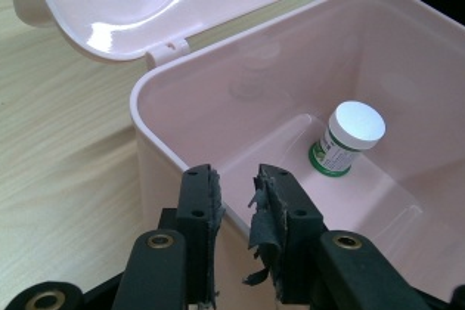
Prompt: Grasp planning: width of the small white bottle (cm)?
Response: 3.3

Prompt: Give the true size of the small white bottle along its longest axis. In cm, please.
Response: 6.5

